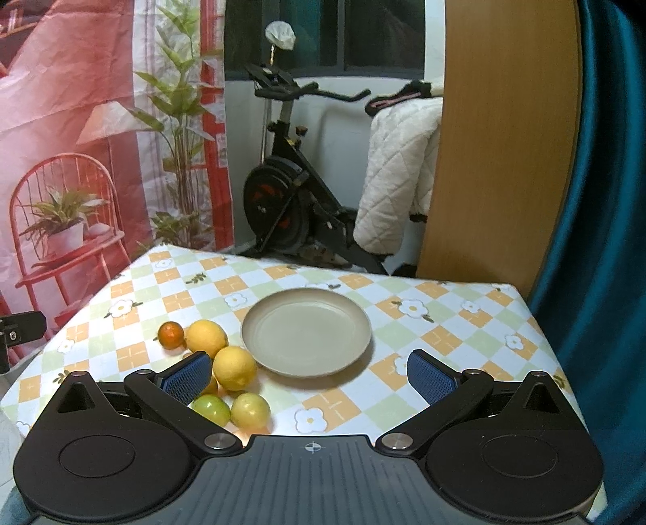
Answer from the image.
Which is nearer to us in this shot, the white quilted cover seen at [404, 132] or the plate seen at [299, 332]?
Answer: The plate is in front.
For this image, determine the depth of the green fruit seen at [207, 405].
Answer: It's about 309 mm away.
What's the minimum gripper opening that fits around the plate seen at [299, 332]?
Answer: Looks like 196 mm.
